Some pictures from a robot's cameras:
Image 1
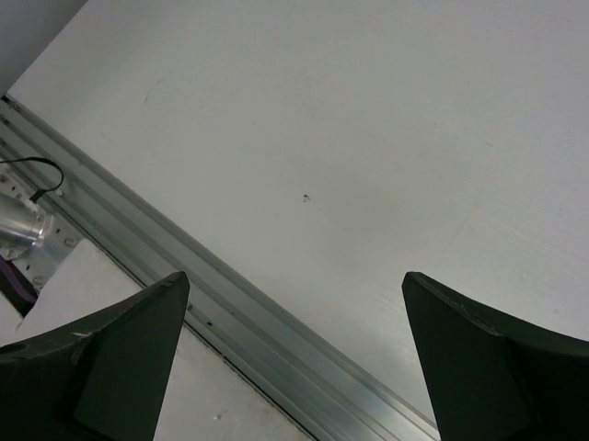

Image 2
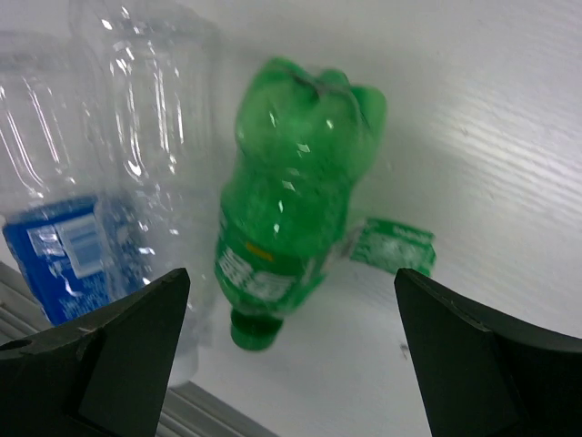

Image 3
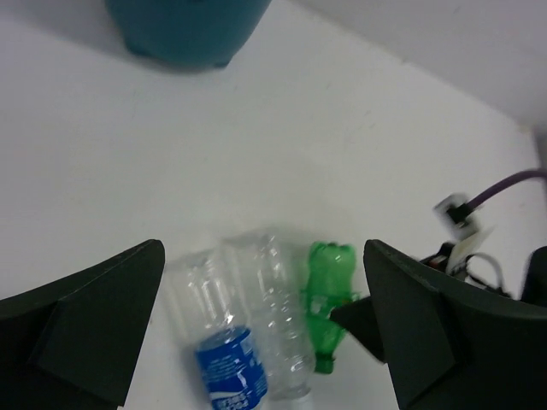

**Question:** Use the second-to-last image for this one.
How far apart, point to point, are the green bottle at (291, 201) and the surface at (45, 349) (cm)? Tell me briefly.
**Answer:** Somewhere around 9.5 centimeters.

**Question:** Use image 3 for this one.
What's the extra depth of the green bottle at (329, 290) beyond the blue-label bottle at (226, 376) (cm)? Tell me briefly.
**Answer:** Looks like 8.7 centimeters.

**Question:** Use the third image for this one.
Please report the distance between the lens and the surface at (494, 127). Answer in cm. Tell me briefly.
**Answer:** 75.9 centimeters from the camera.

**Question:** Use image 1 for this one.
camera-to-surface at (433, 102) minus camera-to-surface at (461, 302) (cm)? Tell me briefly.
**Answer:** 31.2 centimeters behind.

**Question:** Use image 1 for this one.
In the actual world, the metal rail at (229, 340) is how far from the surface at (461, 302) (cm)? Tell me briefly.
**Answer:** Close to 32.7 centimeters.

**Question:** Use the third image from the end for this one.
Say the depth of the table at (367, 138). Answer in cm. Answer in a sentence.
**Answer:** It's roughly 42.1 centimeters from the lens.

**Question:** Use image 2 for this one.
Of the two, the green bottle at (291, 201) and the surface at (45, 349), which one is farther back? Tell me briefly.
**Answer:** The green bottle at (291, 201), by depth.

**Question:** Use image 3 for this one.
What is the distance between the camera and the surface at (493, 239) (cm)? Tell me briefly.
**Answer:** Roughly 64.7 centimeters.

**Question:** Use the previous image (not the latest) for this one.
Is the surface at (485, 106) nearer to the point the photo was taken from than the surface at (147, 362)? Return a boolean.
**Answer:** False

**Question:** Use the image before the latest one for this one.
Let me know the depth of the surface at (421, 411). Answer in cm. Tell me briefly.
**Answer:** Depth: 21.7 centimeters.

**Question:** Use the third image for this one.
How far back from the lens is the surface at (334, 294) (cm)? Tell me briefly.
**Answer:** About 40.5 centimeters.

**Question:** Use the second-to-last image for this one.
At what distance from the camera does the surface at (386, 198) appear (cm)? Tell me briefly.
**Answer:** Around 19.2 centimeters.

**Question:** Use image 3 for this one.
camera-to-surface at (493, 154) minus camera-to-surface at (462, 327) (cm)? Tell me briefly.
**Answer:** By about 65.7 centimeters.

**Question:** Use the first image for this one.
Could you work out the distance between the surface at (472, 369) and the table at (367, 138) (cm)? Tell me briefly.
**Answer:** Roughly 35.9 centimeters.

